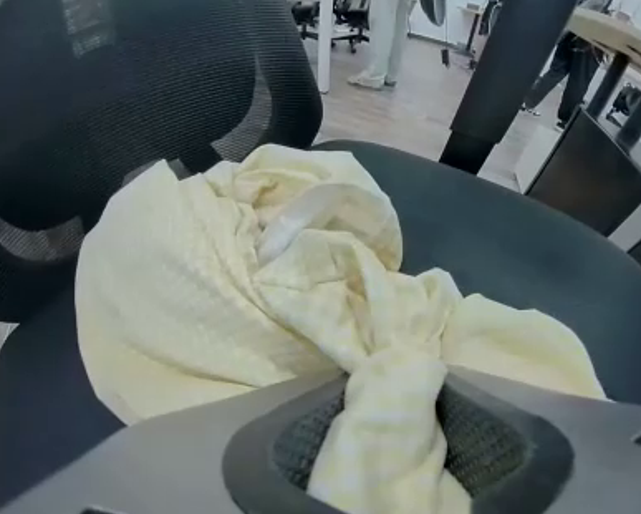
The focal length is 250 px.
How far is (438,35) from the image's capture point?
3.60 meters

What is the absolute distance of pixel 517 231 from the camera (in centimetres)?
18.2

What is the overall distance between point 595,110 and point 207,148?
161.6 cm

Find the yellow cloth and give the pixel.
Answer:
(219, 295)

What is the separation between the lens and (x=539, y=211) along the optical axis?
0.608ft

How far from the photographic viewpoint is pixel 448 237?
7.84 inches

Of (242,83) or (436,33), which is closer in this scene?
(242,83)

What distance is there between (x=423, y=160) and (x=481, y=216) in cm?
10.6

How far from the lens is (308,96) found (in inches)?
13.61

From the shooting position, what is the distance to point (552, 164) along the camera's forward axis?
0.55m

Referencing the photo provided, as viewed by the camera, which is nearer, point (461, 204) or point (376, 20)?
point (461, 204)

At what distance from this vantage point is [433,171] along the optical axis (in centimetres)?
25.1

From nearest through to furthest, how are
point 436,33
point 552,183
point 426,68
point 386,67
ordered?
point 552,183 → point 386,67 → point 426,68 → point 436,33

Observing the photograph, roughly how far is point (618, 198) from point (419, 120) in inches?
56.32

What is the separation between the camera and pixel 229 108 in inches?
12.11

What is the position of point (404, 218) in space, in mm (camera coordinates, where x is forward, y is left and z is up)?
(222, -78, 37)

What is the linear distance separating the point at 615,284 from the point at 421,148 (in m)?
1.33

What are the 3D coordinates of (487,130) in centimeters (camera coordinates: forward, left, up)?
(21.3, -17.8, 14.3)

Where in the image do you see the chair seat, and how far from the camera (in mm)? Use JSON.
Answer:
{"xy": [559, 257], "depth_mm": 156}
